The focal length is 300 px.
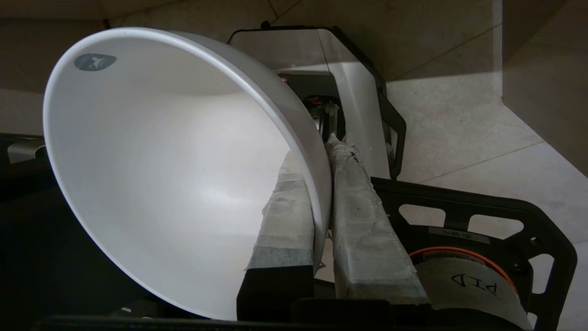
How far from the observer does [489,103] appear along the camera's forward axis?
772 mm

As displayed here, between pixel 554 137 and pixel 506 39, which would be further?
pixel 506 39

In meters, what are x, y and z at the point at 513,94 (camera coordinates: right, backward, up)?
(0.466, -0.624, 0.155)

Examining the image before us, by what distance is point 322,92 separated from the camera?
2.260 feet

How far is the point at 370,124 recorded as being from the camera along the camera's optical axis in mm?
685

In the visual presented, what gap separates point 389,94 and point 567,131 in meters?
0.48

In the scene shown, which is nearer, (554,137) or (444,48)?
(554,137)

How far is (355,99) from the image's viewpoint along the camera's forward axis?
655 millimetres

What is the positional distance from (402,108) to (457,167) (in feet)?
0.79

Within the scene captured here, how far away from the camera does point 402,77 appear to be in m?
0.82

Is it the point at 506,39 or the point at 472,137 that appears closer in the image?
the point at 506,39

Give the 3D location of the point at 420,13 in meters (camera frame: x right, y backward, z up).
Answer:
(0.316, -0.744, 0.392)

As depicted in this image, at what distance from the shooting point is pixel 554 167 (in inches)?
30.70

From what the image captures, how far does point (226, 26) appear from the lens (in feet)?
3.09

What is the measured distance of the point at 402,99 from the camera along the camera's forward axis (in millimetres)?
844

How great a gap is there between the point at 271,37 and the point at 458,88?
1.678ft

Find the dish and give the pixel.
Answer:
[175, 174]

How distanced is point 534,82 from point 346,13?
490 mm
